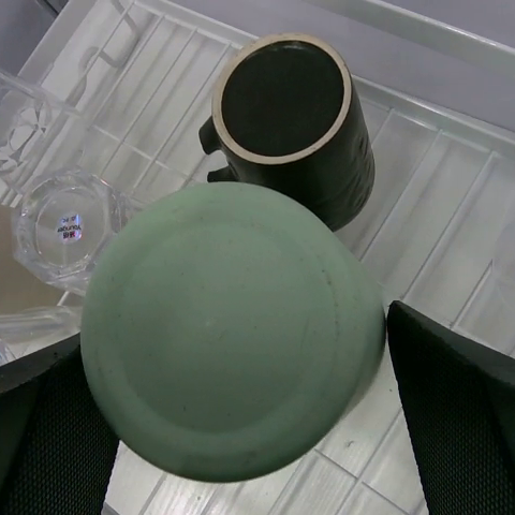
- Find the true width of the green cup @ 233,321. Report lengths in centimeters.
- About 6.4 cm.
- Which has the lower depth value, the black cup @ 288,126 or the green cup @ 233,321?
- The green cup.
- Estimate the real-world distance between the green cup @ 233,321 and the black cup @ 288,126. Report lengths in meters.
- About 0.088 m.
